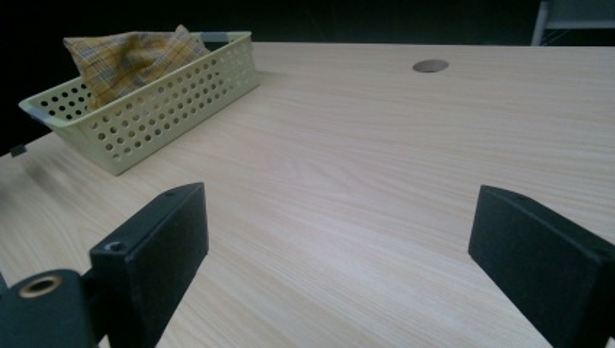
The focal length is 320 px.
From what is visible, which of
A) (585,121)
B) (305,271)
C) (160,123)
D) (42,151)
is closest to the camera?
(305,271)

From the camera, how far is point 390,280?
0.21m

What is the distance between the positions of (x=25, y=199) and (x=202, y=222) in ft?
1.53

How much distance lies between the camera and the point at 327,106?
0.42 meters

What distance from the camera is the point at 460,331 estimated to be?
0.18 m

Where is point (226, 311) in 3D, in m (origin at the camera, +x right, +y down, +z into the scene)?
(-0.055, 0.095, 0.218)

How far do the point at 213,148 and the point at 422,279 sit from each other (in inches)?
11.61

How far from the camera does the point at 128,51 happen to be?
1.400ft

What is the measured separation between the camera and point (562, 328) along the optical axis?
0.07 meters

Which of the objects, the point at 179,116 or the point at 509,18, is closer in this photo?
the point at 179,116

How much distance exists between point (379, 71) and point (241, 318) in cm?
40.0

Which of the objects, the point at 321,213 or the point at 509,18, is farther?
the point at 509,18

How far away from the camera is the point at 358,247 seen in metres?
0.23

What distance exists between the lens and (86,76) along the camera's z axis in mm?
383

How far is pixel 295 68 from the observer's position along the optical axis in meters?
0.57

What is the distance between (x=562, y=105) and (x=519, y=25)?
1854mm

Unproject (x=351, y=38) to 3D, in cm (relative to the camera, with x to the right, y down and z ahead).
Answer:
(24.5, -74.3, 172.6)
